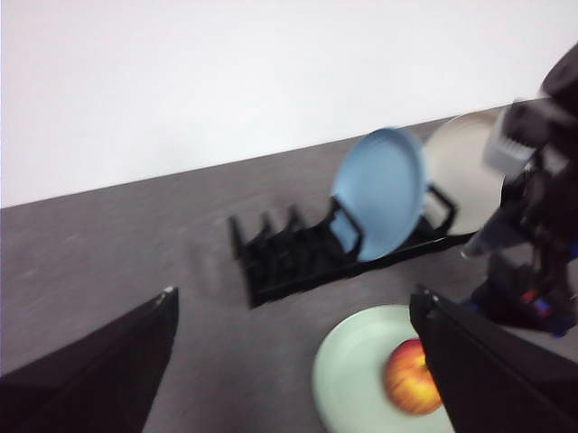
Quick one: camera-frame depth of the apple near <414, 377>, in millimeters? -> About 434 mm.
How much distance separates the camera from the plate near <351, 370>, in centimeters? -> About 48.9 cm.
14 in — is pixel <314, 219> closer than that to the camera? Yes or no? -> No.
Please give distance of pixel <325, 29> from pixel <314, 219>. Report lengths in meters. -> About 0.378 m.
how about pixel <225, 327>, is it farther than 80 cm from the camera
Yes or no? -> No.
